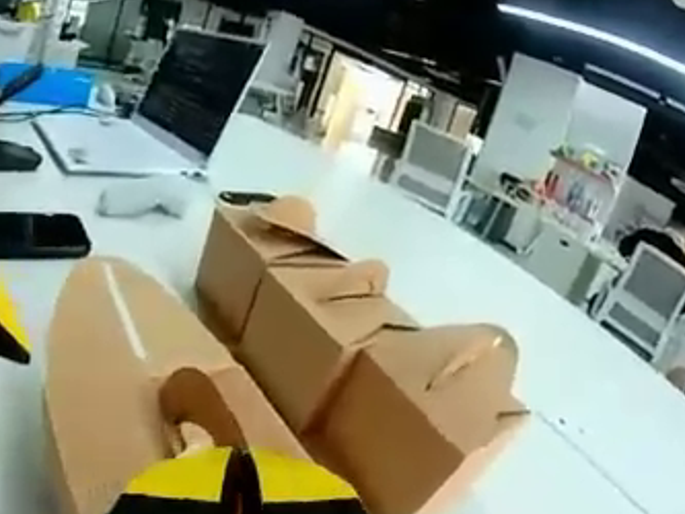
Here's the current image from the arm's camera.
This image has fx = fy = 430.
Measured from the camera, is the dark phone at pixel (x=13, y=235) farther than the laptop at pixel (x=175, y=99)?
No

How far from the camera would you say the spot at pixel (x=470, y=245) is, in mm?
~1053 millimeters

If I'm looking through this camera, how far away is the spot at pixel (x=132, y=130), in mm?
~792 millimeters

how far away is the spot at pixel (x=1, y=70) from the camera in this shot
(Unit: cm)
~78.7 centimeters

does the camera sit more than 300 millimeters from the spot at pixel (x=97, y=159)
Yes

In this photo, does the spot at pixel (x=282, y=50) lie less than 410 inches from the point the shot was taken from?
Yes

